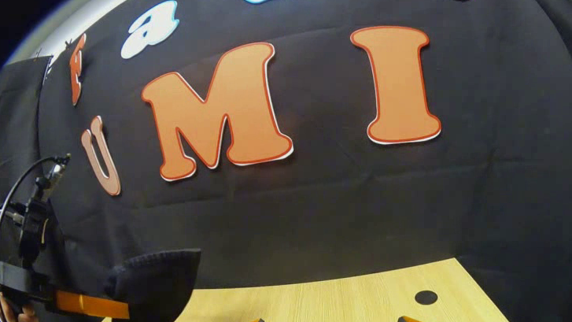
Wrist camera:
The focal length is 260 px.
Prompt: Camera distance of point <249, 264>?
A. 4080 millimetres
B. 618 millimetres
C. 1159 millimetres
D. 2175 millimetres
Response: B. 618 millimetres

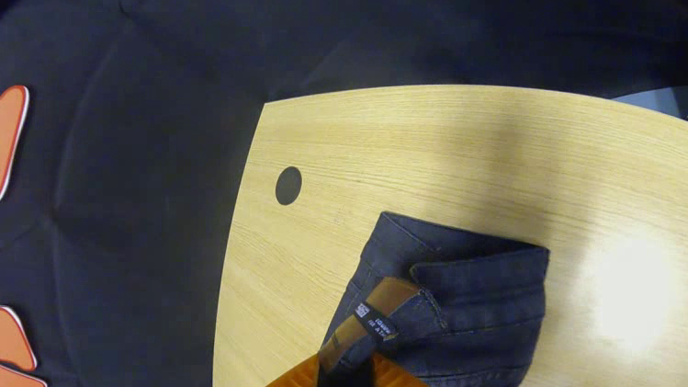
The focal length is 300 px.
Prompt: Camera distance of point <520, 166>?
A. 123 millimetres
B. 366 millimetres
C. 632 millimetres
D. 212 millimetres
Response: D. 212 millimetres

